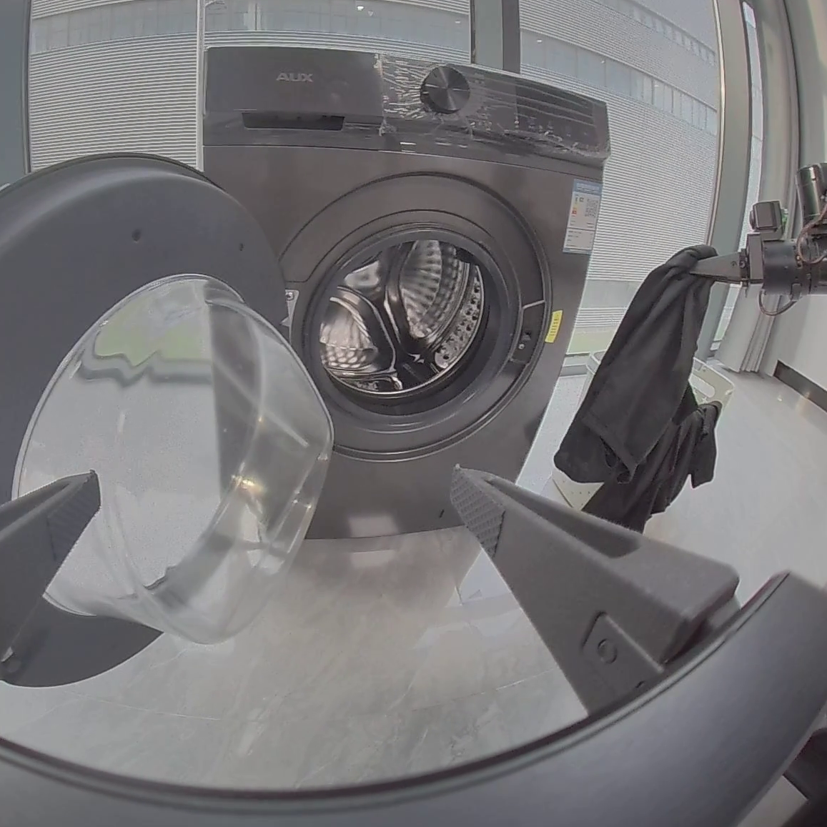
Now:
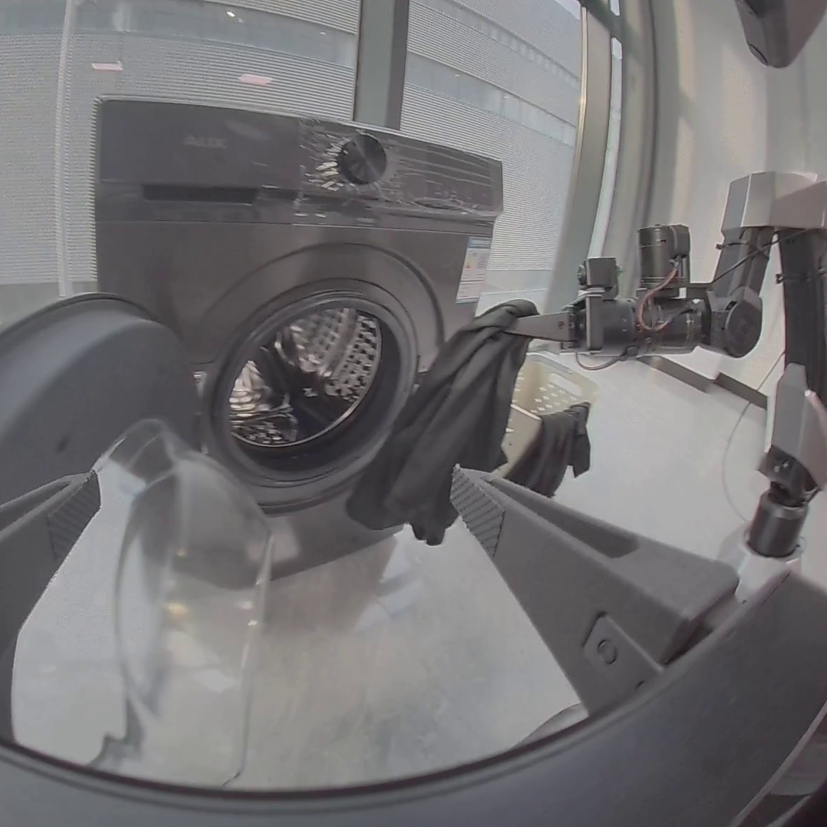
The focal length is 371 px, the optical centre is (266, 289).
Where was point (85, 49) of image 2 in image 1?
[213, 40]
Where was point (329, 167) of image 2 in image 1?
[411, 97]
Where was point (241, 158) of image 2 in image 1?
[328, 91]
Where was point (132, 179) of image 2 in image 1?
[233, 109]
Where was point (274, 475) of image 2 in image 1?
[367, 419]
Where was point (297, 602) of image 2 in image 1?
[370, 566]
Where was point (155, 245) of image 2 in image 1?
[255, 166]
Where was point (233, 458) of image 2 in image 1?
[322, 385]
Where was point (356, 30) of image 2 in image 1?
[468, 10]
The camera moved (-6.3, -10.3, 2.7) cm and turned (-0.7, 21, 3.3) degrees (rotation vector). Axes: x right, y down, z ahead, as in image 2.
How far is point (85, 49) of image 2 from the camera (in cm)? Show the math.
In image 1: (213, 40)
Lens distortion: too large to triangulate
Estimated depth ≈ 79.3 cm
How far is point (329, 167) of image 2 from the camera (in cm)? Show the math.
In image 1: (411, 97)
Lens distortion: too large to triangulate
Estimated depth ≈ 40.6 cm
